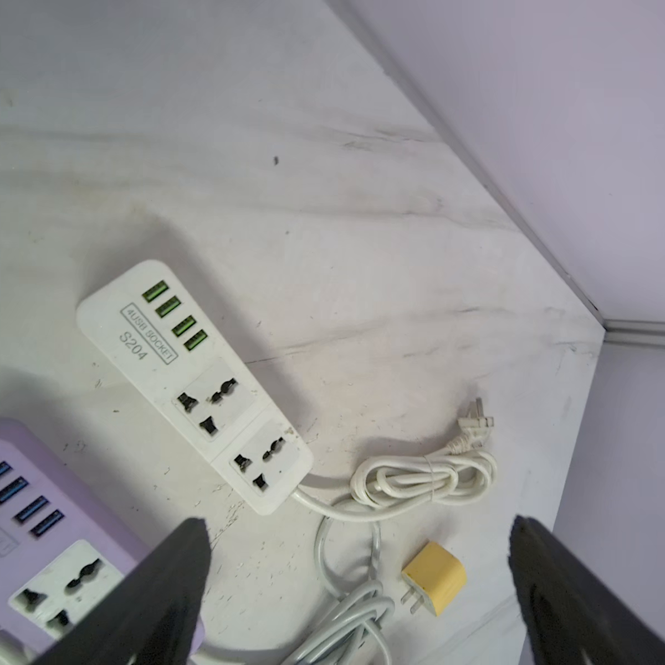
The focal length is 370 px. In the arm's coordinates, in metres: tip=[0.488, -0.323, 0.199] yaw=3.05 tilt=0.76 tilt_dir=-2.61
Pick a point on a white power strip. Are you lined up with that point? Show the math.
White power strip: at (198, 385)
Going straight down, the gripper lands at: (207, 409)
Gap right in the image ≈ -0.004 m
Gap up in the image ≈ 0.014 m
Image right, in the arm's axes = (cos(yaw), sin(yaw)) = (cos(3.05), sin(3.05)) = (-0.996, 0.091)
Image up, in the arm's axes = (-sin(yaw), cos(yaw)) = (-0.091, -0.996)
Move = gap right × image right + gap up × image up = -0.004 × (-0.996, 0.091) + 0.014 × (-0.091, -0.996) = (0.003, -0.014) m
Target = tip + move = (0.488, -0.323) + (0.003, -0.014) = (0.491, -0.337) m
Distance to move = √(0.003² + (-0.014)²) = 0.014 m
Lined up (within 0.02 m)? 0.014 < 0.02, so yes
